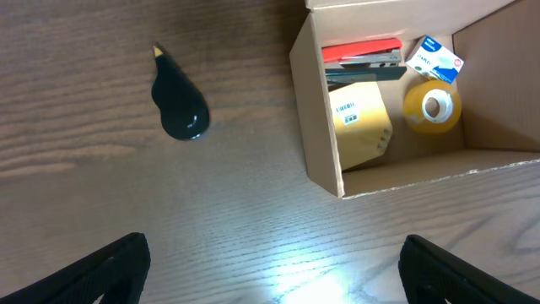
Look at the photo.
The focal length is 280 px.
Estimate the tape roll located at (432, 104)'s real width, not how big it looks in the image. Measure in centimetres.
around 5.9 centimetres
